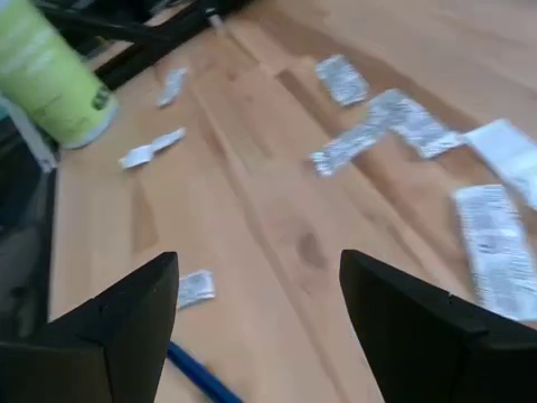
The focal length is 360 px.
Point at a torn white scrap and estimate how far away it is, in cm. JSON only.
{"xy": [140, 156], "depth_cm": 43.0}
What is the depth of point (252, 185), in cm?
33.0
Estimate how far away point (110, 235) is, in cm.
38.3
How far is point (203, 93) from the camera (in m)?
0.460
